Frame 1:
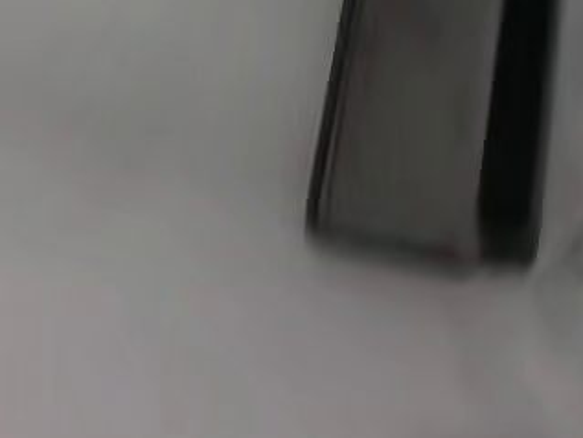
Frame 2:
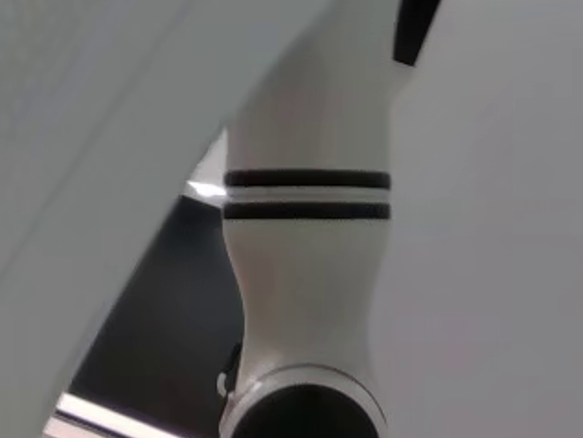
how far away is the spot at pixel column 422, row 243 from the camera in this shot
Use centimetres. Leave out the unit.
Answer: 76.0
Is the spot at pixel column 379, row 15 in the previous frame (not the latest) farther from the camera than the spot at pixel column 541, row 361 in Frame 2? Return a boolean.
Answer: False
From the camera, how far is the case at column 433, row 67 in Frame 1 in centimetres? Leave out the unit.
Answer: 42.8
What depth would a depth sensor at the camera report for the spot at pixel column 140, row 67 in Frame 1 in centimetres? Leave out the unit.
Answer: 40.5
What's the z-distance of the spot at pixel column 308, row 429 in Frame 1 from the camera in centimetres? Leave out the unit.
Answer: 38.5
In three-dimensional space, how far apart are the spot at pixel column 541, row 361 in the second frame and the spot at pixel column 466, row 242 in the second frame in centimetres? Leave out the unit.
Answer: 9.5
